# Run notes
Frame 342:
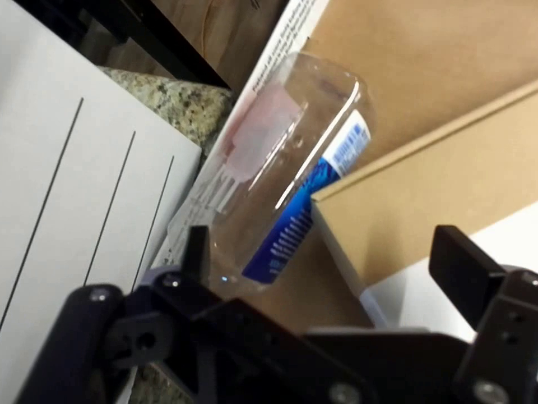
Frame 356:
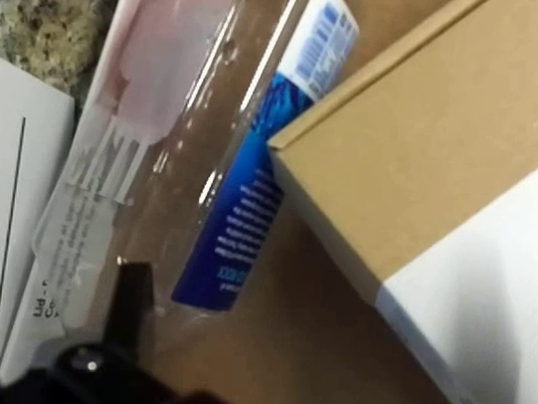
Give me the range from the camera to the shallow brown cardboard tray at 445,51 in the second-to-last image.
roughly 10.4 inches
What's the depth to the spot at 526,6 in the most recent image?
roughly 8.5 inches
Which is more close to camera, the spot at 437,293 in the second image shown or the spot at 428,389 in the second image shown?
the spot at 437,293 in the second image shown
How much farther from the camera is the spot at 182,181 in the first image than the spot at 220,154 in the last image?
3.0 inches
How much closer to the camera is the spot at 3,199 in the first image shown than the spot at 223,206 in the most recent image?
1.7 inches
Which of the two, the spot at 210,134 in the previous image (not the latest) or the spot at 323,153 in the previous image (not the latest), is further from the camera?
the spot at 210,134 in the previous image (not the latest)
